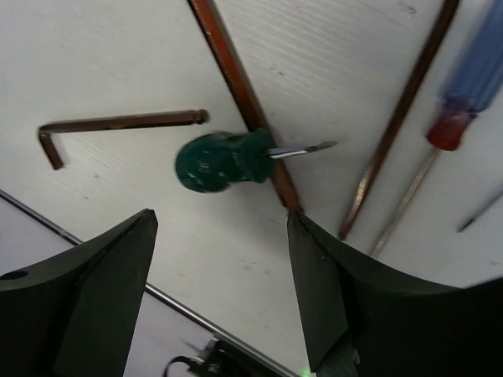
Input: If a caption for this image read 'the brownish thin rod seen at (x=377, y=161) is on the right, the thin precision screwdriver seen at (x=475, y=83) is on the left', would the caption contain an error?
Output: yes
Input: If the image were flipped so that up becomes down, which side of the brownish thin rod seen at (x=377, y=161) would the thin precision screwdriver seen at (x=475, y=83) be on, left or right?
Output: right
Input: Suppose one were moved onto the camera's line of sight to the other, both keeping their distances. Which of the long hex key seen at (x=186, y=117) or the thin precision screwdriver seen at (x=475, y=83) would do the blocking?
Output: the thin precision screwdriver
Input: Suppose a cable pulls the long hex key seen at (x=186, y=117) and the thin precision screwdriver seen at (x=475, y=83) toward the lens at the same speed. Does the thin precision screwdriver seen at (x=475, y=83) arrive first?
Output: yes
